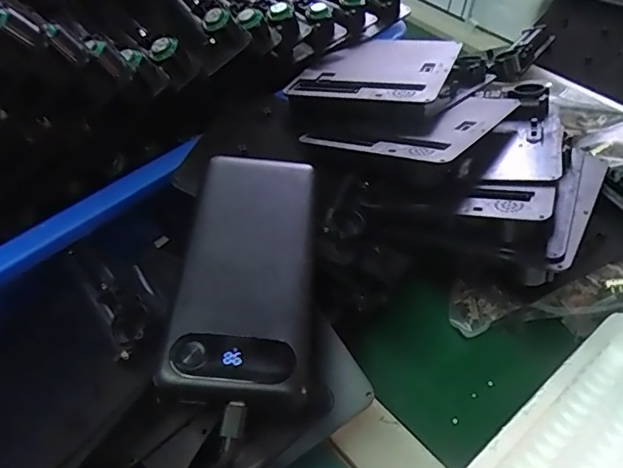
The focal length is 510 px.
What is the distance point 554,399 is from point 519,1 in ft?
1.59

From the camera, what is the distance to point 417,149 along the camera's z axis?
12.29 inches

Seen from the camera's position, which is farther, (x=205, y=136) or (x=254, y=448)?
(x=205, y=136)

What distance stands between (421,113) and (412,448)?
0.22 m

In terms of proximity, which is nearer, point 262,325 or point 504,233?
point 262,325

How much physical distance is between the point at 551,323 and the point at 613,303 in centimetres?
4.5

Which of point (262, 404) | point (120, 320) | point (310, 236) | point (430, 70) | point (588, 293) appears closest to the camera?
point (262, 404)

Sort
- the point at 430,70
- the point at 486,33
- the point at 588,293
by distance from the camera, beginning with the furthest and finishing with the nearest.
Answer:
the point at 486,33
the point at 430,70
the point at 588,293

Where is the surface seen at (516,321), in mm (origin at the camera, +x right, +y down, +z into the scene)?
(151, 64, 379)

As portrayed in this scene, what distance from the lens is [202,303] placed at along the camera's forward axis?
255 millimetres

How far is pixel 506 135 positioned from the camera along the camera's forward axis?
1.175ft

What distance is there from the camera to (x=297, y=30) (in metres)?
0.41

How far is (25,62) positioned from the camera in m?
0.28

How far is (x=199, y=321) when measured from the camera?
0.816 ft

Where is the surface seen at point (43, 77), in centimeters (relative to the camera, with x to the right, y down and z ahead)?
(-14.9, -8.7, 28.7)

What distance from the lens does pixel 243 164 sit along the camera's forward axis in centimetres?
31.9

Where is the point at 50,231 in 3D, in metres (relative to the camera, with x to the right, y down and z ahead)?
(-0.157, -0.002, 0.310)

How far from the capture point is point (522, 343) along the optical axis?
372 mm

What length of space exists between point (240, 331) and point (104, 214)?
0.449 feet

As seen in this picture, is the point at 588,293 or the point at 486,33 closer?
the point at 588,293

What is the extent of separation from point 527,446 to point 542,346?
3.56 inches

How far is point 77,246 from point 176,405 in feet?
0.39

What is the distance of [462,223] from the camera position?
30.0cm
